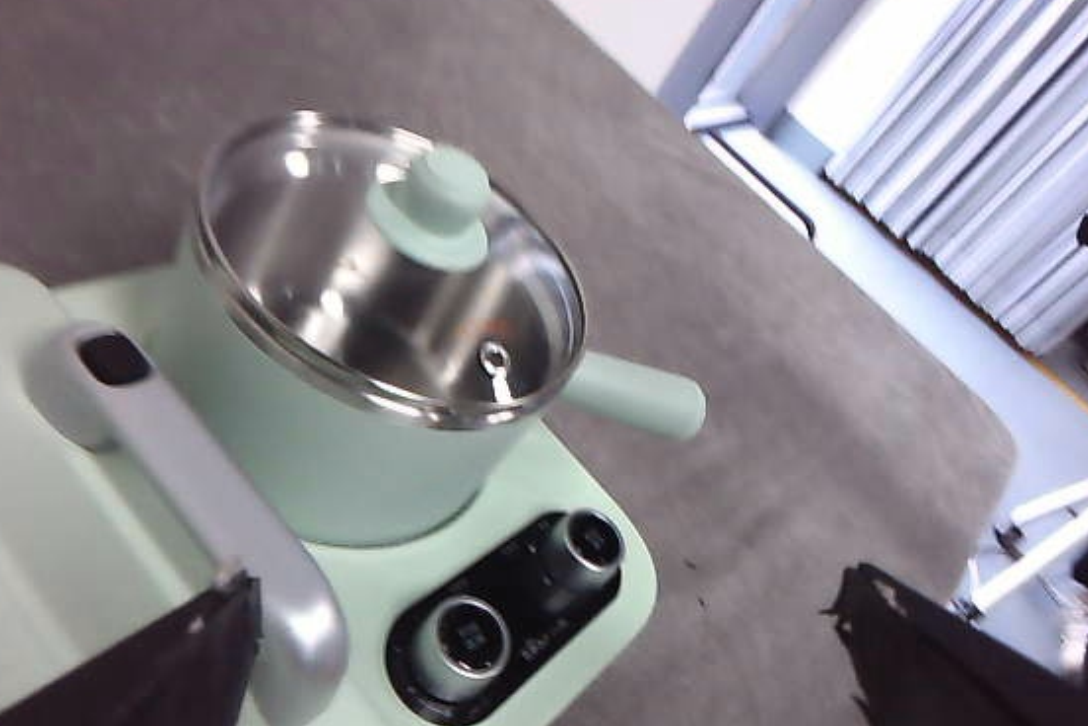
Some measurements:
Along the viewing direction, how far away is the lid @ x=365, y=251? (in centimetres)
~33.1 centimetres.
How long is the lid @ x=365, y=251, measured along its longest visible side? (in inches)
~6.1 inches.
